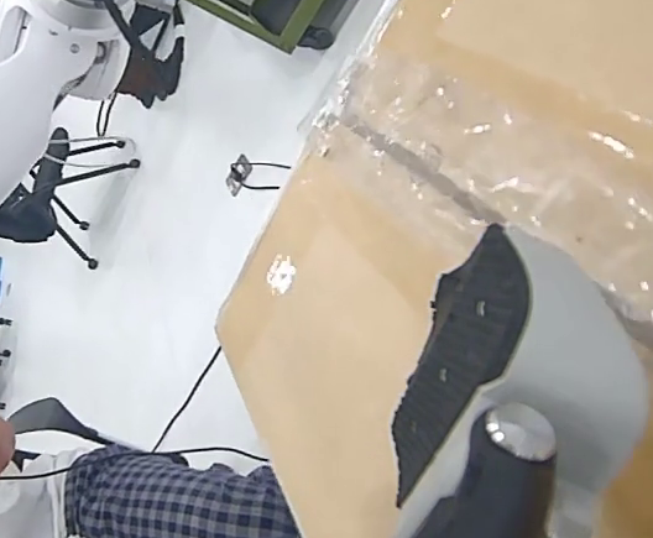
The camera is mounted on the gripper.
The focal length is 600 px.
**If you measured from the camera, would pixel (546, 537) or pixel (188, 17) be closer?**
pixel (546, 537)

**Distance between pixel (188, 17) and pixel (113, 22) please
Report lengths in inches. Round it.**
101 inches

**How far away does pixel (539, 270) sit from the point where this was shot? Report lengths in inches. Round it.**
4 inches

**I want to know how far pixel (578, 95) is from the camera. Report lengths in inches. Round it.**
6 inches

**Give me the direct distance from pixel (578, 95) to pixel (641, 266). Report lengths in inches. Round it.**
2 inches

